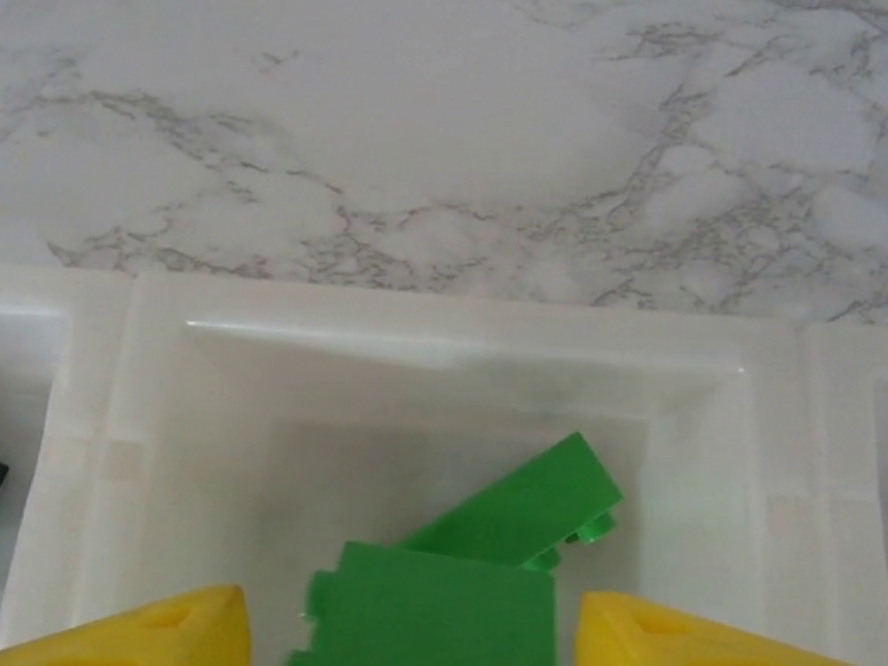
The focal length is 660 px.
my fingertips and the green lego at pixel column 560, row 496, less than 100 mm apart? yes
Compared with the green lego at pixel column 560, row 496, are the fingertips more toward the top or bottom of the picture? bottom
